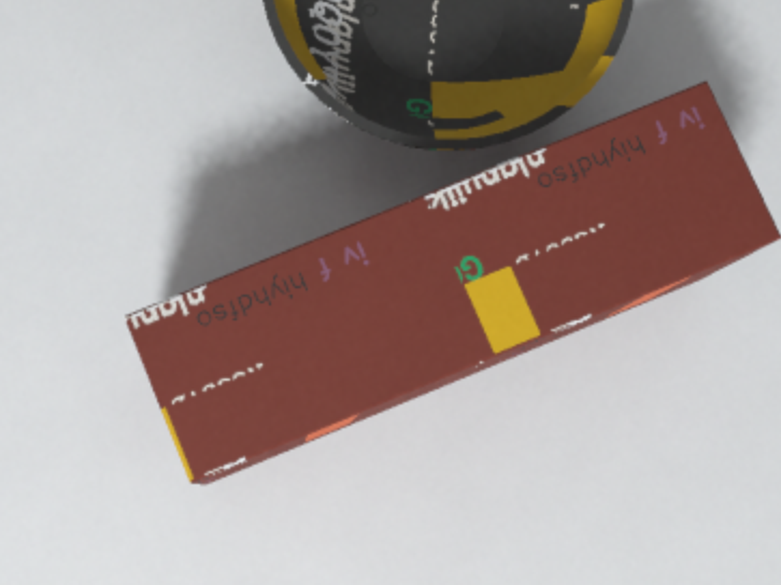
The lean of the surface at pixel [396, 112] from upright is 43°.
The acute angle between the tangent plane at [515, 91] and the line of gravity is 45°.
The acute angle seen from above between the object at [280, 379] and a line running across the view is 23°.
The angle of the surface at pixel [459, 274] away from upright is 90°.
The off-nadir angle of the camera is 10°.
